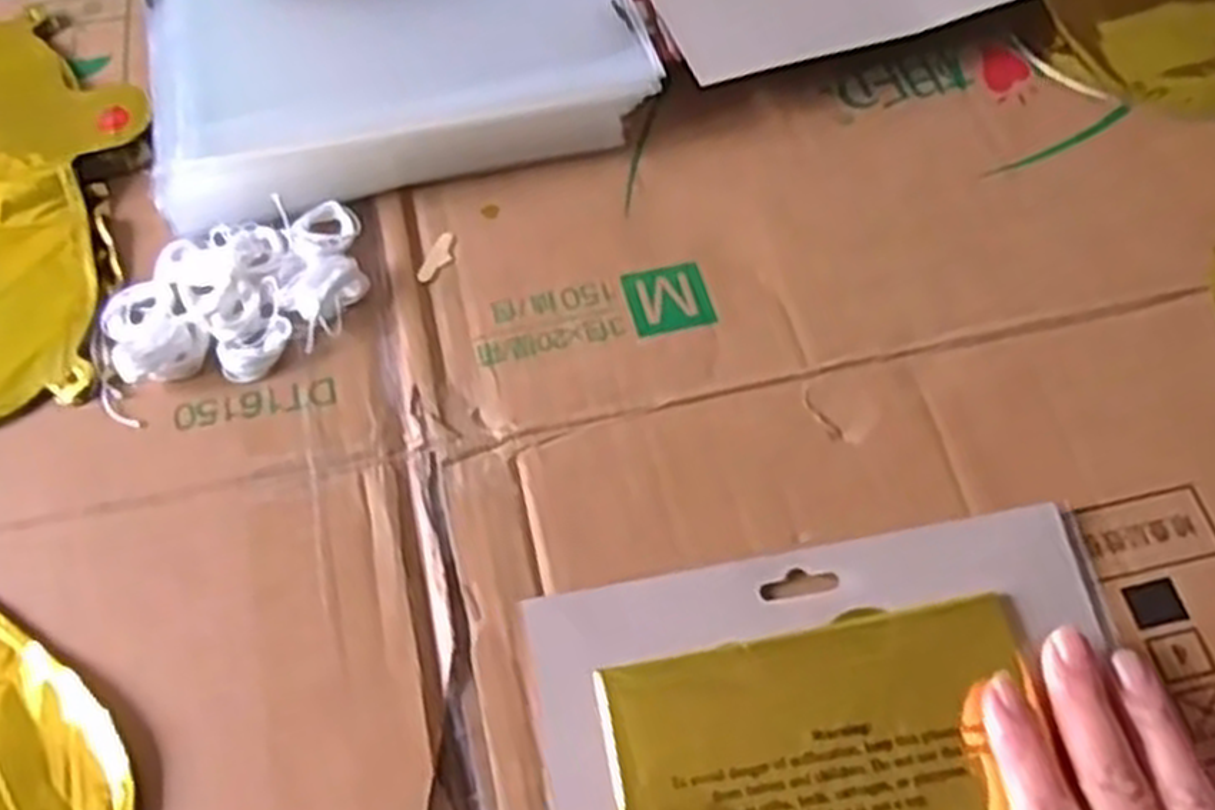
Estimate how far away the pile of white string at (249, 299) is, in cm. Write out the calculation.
Edges: (95, 355), (357, 260)
Actual size ≈ 11.4 cm
Apparent size = sqrt((357 - 95)^2 + (355 - 260)^2) = 279 px
Focal length ≈ 1130 px
Distance = focal length * actual size / apparent size = 1130 * 11.4 / 279 = 46.2 cm
